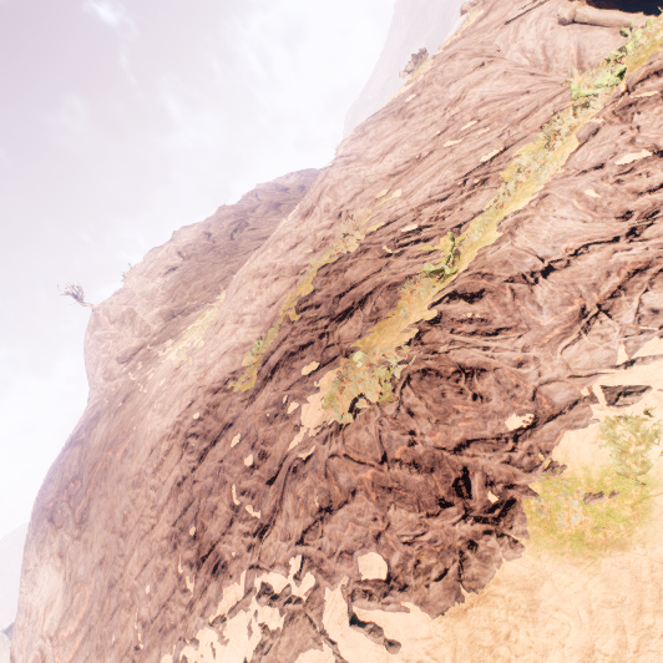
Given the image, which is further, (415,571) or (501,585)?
(415,571)

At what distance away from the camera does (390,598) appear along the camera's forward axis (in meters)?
4.98

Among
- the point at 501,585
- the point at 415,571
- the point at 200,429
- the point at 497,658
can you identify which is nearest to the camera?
the point at 497,658

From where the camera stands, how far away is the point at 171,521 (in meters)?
11.9

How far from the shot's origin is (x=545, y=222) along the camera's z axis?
618 centimetres

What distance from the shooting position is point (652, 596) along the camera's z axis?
328 centimetres

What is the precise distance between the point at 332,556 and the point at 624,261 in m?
5.65

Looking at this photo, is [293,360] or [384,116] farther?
[384,116]

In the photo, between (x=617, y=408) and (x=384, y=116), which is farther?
(x=384, y=116)

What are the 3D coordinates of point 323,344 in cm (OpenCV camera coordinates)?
(-22, 28, 933)

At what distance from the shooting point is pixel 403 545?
5.25 metres

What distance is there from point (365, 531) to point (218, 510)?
5370mm

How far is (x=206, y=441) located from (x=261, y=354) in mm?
3113

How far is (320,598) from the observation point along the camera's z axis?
18.7ft

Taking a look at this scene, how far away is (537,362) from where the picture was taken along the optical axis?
541cm

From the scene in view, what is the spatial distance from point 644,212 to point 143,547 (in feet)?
50.5

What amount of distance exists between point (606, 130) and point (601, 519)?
5752mm

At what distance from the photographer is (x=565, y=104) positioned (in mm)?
9068

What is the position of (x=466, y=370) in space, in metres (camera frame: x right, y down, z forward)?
(1.91, 0.54, 5.83)

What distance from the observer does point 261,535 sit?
771 centimetres

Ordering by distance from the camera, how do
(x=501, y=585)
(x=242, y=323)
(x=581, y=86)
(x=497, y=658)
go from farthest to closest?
(x=242, y=323), (x=581, y=86), (x=501, y=585), (x=497, y=658)

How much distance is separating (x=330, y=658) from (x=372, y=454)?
8.01ft

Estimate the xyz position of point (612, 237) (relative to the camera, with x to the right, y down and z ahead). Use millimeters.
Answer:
(3805, -1297, 5576)
